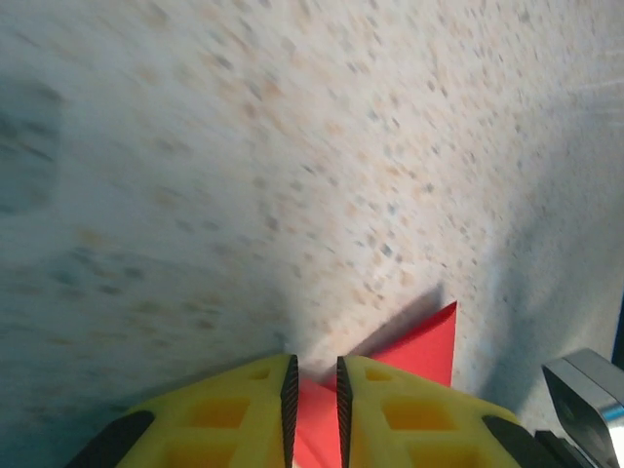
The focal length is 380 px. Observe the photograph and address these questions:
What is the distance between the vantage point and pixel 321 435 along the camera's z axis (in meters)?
0.11

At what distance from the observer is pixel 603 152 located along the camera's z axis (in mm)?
284

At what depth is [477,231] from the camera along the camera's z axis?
0.16m

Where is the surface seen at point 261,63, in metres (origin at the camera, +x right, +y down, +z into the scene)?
(-0.010, -0.035, 0.077)

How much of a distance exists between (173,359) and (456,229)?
11.2cm

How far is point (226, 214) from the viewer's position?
7.8 cm

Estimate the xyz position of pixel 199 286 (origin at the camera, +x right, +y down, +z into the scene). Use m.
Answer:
(-0.023, 0.011, 0.076)

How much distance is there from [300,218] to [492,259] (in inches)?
4.76

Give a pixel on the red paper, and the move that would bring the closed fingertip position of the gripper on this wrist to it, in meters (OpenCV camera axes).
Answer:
(426, 345), offset (0.039, 0.005, 0.041)

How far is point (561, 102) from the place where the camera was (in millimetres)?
202

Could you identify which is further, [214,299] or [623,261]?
[623,261]

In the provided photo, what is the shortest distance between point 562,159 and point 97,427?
9.91 inches

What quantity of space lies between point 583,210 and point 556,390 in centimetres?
15.6

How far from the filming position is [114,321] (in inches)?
2.60

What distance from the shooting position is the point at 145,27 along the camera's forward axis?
0.06 meters

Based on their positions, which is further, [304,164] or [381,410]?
[304,164]

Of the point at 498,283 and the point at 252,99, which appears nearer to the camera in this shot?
the point at 252,99

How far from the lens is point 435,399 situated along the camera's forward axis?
0.225 ft
